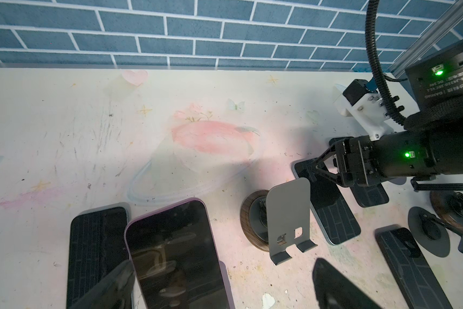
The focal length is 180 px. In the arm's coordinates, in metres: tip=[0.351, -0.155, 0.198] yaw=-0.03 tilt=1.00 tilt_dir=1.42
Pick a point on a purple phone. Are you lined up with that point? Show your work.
Purple phone: at (172, 254)
Spot straight below the gripper: (202, 271)
Offset right in the picture ≈ -0.028 m
Offset up in the picture ≈ 0.012 m
Picture right, in the arm's axes = (cos(yaw), sin(yaw)) = (cos(-0.03), sin(-0.03)) = (1.000, -0.030)
Picture up, in the arm's axes = (-sin(yaw), cos(yaw)) = (0.030, 1.000)
Move = offset right * picture right + offset up * picture up = -0.028 * (1.000, -0.030) + 0.012 * (0.030, 1.000) = (-0.028, 0.013) m
Target = tip + move = (0.351, -0.155) + (-0.028, 0.013) = (0.323, -0.142) m
Distance to move = sqrt((-0.028)^2 + 0.013^2) = 0.031 m
Lined up (within 0.02 m)? 0.031 >= 0.02, so no
